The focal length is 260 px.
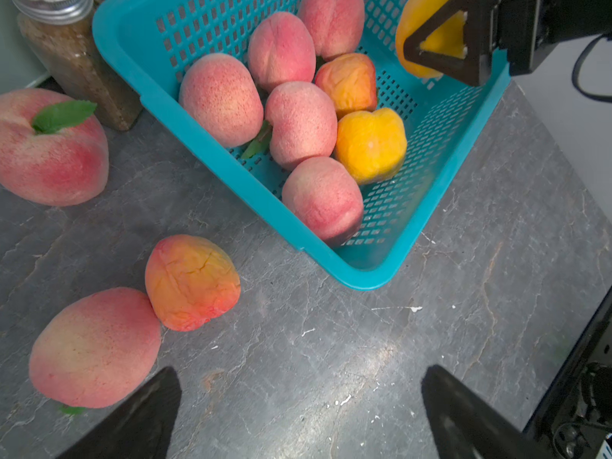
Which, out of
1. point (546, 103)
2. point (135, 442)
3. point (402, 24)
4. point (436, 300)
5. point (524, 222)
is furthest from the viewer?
point (546, 103)

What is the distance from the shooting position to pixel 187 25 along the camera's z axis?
213mm

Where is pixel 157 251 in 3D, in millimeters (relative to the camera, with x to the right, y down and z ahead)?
(-114, 16, 194)

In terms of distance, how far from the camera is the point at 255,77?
0.902ft

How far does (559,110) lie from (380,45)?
14.00 inches

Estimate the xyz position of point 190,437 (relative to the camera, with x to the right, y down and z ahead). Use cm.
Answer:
(-9.9, 16.7, 21.6)

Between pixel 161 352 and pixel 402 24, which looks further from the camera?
pixel 402 24

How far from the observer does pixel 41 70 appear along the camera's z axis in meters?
0.220

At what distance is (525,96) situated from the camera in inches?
18.82

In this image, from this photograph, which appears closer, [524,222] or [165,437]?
[165,437]

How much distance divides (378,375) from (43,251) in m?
0.335

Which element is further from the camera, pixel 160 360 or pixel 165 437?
pixel 160 360

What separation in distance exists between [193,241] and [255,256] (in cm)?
7.9

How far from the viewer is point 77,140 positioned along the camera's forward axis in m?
0.186

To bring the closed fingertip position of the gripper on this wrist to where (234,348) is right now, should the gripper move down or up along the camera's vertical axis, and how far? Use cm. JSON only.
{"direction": "down", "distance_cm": 5.4}

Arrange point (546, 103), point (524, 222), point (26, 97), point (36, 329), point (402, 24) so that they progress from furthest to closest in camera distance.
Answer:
1. point (546, 103)
2. point (524, 222)
3. point (402, 24)
4. point (36, 329)
5. point (26, 97)

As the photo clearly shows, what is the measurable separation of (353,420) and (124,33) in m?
0.360

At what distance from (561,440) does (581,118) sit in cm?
46.6

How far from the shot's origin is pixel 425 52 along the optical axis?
0.764ft

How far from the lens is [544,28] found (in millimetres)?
184

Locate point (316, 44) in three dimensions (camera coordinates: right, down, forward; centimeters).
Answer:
(1.2, -20.2, 30.1)

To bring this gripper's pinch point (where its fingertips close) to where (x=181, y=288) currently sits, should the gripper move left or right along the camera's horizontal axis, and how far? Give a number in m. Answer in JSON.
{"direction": "left", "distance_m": 0.088}

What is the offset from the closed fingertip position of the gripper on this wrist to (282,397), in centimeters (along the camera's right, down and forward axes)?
(-2.0, 9.9, 14.9)

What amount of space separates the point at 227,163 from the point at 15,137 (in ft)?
0.472

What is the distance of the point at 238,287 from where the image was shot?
0.211 m

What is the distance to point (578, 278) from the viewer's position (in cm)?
39.6

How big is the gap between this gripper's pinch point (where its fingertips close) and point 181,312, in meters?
0.126
